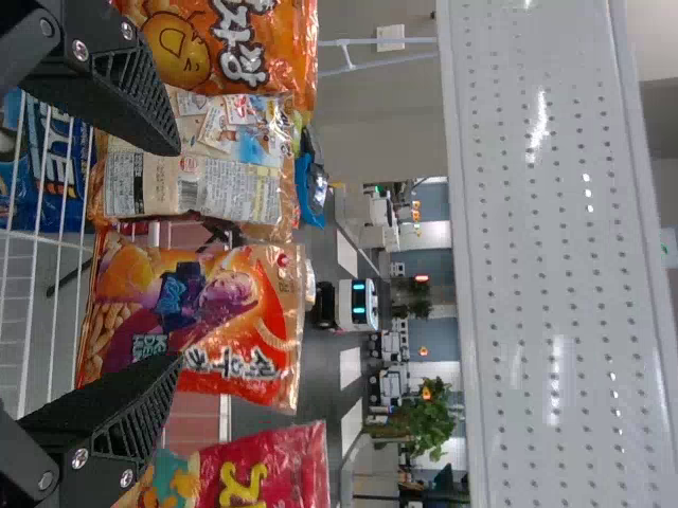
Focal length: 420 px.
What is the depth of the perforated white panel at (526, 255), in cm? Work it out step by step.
True size ≈ 18.5 cm
Edge pixels: (455, 261), (658, 246)
Size in the image = √((658 − 455)² + (261 − 246)²) = 204 px
Distance = focal length × true size / size in the image = 420 × 18.5 / 204 = 38.1 cm
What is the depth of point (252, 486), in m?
0.369
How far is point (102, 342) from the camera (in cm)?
36.4
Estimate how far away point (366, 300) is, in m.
4.729
